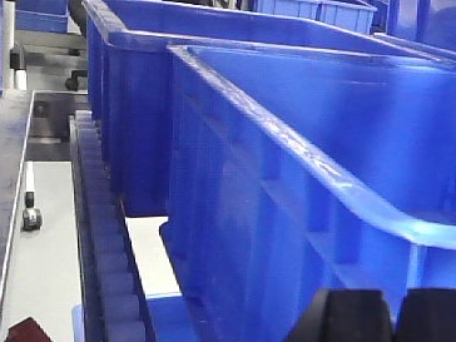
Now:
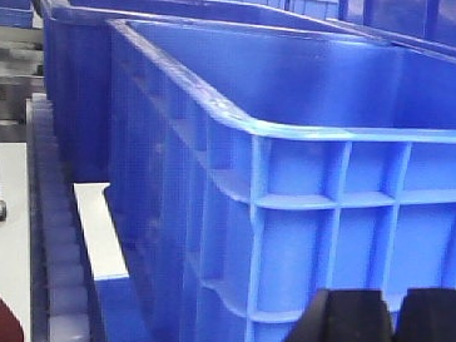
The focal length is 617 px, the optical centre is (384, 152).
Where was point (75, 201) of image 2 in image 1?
[128, 235]
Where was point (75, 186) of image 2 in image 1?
[128, 219]
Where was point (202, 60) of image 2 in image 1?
[264, 88]
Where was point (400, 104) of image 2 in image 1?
out of view
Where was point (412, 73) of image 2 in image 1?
out of view
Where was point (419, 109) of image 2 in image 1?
out of view
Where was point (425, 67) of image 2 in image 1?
out of view
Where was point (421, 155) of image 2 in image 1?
out of view
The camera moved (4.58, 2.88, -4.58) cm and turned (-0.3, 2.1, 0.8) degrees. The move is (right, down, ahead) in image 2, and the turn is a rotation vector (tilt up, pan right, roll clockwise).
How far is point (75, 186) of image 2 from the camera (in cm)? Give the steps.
In image 1: (128, 219)
Lens distortion: small
Corrected for the turn = (128, 219) rotated by (0.3, -2.1, -0.8) degrees = (102, 221)
Disparity in y = 221 - 186 = 35 px
Pixels from centre = 221 - 152 = 69 px
Depth = (focal length * move down - pixels from centre * move ahead) / disparity = (617 * 2.88 - 69 * (-4.58)) / 35 = (1776.96 - (-316.02)) / 35 = 2092.98 / 35 = 59.8 cm
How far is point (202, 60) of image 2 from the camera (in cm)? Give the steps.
In image 1: (264, 88)
Lens distortion: small
Corrected for the turn = (264, 88) rotated by (0.3, -2.1, -0.8) degrees = (239, 86)
Disparity in x = 239 - 202 = 37 px
Pixels from centre = 239 - 384 = -145 px
Depth = (focal length * move right - pixels from centre * move ahead) / disparity = (617 * 4.58 - (-145) * (-4.58)) / 37 = (2825.86 - 664.1) / 37 = 2161.76 / 37 = 58.4 cm
